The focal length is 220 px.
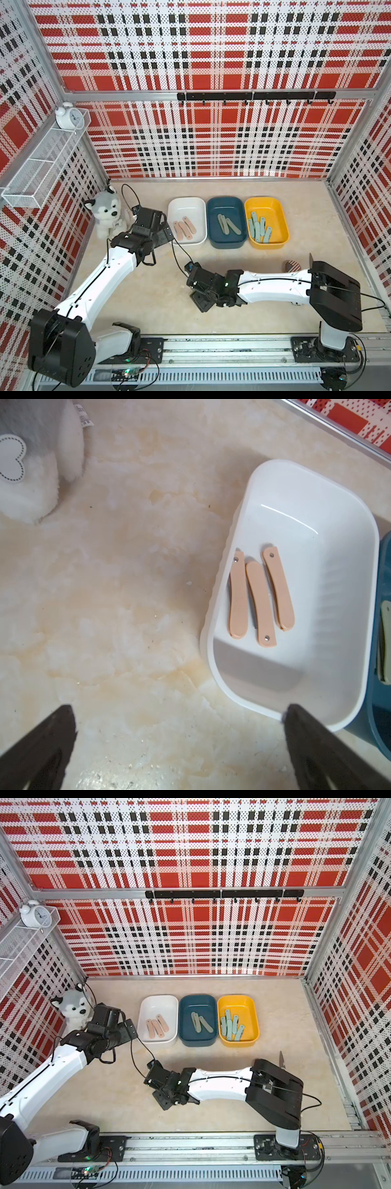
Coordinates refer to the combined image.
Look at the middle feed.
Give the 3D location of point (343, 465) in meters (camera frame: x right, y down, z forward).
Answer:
(0.234, -0.193, 0.368)

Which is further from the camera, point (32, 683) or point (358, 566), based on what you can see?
point (358, 566)

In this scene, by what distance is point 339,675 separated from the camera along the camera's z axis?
0.805 feet

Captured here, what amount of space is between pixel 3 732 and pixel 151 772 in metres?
0.14

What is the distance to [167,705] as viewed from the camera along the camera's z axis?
0.767 feet

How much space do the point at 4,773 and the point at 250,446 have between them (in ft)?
1.28

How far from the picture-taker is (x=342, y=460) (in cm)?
37.0

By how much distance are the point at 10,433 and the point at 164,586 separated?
176 mm

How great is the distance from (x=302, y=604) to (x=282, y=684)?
0.10 meters

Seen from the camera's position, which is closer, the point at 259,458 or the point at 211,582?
the point at 211,582

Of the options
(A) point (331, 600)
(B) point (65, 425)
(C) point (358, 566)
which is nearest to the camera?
(B) point (65, 425)

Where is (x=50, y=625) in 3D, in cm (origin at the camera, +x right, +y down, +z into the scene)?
(-15.0, 3.0, 21.5)

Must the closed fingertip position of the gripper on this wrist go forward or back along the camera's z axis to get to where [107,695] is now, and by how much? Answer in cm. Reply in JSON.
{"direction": "forward", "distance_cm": 12.4}

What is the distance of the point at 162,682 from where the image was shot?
0.775 ft

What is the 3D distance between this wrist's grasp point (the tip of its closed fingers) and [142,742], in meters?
0.16

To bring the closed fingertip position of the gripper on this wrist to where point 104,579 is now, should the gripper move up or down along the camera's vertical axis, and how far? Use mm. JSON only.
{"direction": "up", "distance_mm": 66}

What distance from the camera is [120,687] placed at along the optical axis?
8.81 inches

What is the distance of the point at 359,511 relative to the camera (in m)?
0.27

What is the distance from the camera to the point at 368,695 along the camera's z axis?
22.1cm

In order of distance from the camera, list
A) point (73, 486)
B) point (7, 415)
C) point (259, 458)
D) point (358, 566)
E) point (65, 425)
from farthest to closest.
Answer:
1. point (259, 458)
2. point (358, 566)
3. point (73, 486)
4. point (65, 425)
5. point (7, 415)

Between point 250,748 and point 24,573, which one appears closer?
point 24,573

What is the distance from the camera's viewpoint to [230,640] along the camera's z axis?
0.26 m

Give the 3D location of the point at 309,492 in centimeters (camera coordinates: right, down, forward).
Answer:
(13.7, -11.6, 27.6)

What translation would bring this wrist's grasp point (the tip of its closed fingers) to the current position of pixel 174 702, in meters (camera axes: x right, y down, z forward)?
(-0.015, 0.059, 0.141)

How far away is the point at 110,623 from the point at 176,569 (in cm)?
9.5

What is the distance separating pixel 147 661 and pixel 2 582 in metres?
0.17

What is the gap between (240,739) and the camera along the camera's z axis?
249 millimetres
